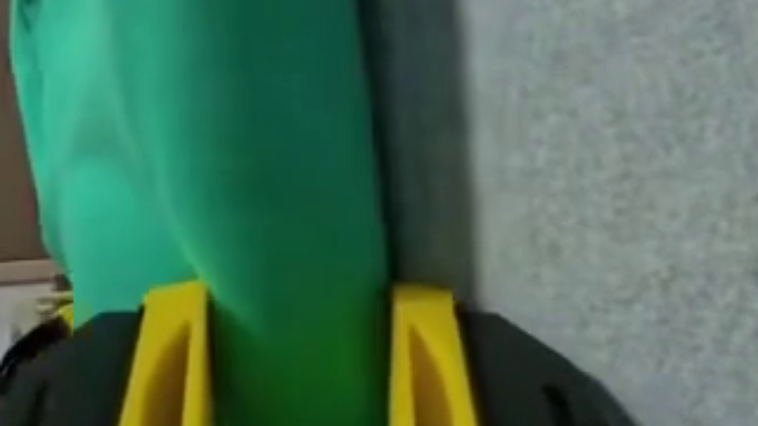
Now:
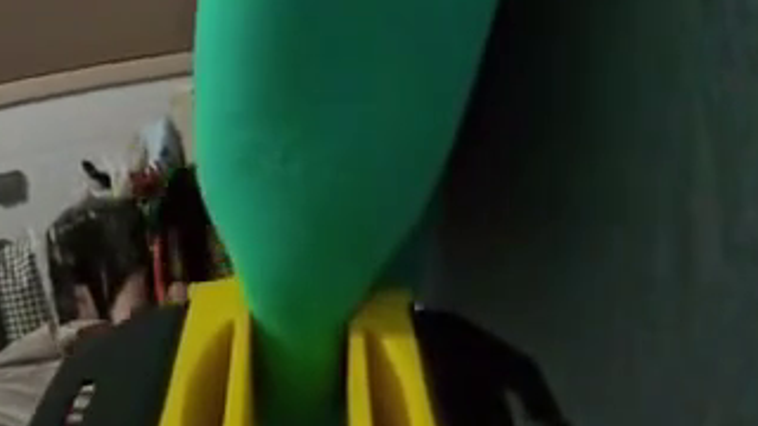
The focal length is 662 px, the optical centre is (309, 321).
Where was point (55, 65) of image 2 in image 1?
out of view
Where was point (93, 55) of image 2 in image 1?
out of view
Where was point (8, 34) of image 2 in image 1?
out of view
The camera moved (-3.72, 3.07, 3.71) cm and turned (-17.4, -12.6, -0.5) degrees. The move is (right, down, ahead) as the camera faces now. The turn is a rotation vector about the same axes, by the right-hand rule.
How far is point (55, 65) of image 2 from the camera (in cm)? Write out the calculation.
Match in image 1: out of view, so can't triangulate
Estimated depth ≈ 194.8 cm
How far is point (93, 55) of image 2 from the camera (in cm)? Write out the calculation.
Match in image 1: out of view, so can't triangulate
Estimated depth ≈ 197.2 cm
